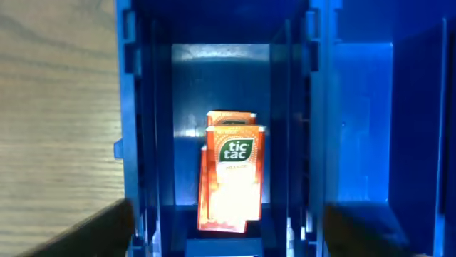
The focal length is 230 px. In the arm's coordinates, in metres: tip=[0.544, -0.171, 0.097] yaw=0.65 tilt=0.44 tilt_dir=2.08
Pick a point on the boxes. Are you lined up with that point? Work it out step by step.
Boxes: pixel (228, 218)
Where the gripper would land: (219, 180)
Error right in the picture ≈ 0.007 m
Error up in the picture ≈ -0.028 m
Picture right, in the arm's axes = (cos(yaw), sin(yaw)) = (cos(0.65), sin(0.65)) = (0.796, 0.605)
Picture up, in the arm's axes = (-sin(yaw), cos(yaw)) = (-0.605, 0.796)
Move = error right * picture right + error up * picture up = 0.007 * (0.796, 0.605) + (-0.028) * (-0.605, 0.796) = (0.023, -0.018) m
Goal = tip + move = (0.544, -0.171) + (0.023, -0.018) = (0.567, -0.189) m
Length of the move = sqrt(0.023^2 + (-0.018)^2) = 0.029 m
Lined up (within 0.02 m)? 0.029 >= 0.02, so no
